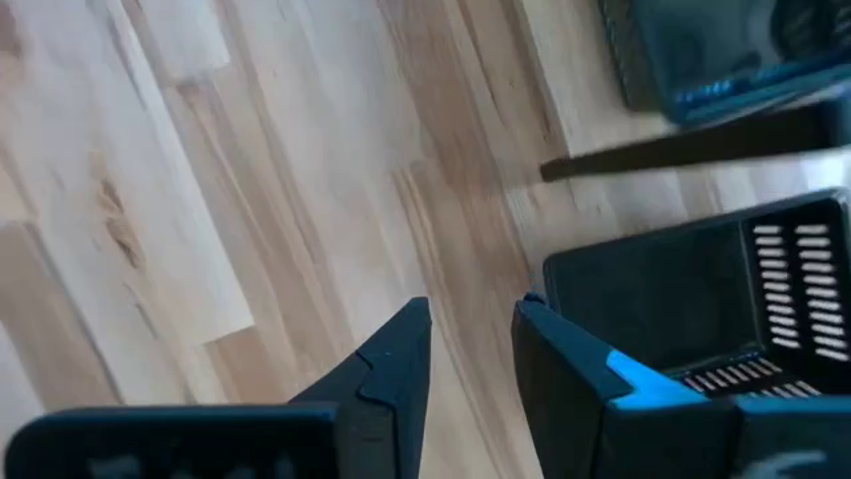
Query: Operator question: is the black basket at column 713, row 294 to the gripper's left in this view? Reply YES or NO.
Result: NO
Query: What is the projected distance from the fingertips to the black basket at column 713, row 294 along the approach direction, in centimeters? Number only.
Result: 14
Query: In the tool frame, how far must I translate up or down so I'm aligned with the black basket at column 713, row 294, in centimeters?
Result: down 7
